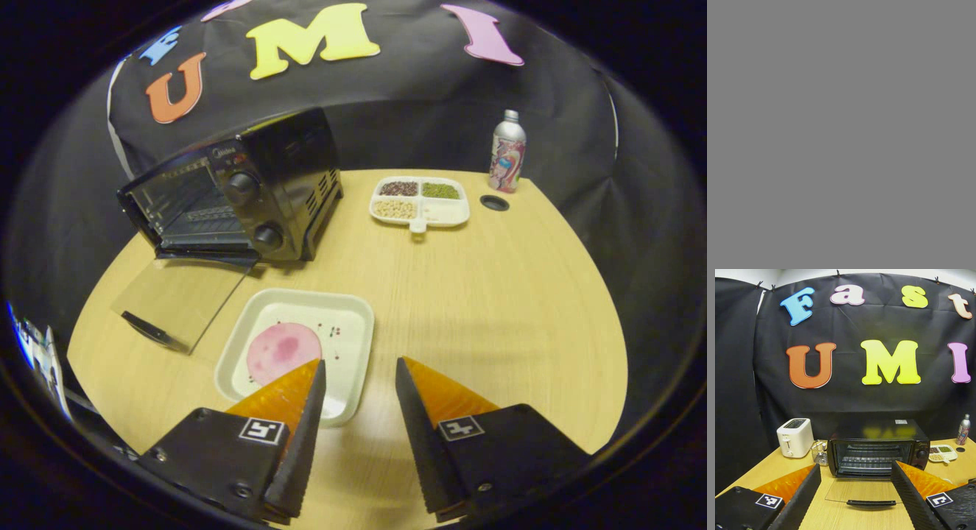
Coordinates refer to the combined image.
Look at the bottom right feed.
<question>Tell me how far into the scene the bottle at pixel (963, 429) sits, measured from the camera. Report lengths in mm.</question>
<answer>600 millimetres from the camera.</answer>
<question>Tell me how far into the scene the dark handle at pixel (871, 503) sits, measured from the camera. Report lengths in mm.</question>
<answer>340 millimetres from the camera.</answer>
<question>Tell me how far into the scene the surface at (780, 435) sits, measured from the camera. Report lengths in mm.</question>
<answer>634 millimetres from the camera.</answer>
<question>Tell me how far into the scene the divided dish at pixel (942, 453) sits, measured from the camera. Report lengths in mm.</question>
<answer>558 millimetres from the camera.</answer>
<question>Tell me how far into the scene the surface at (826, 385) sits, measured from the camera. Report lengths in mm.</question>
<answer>901 millimetres from the camera.</answer>
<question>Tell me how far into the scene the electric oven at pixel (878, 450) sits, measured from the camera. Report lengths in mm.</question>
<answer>650 millimetres from the camera.</answer>
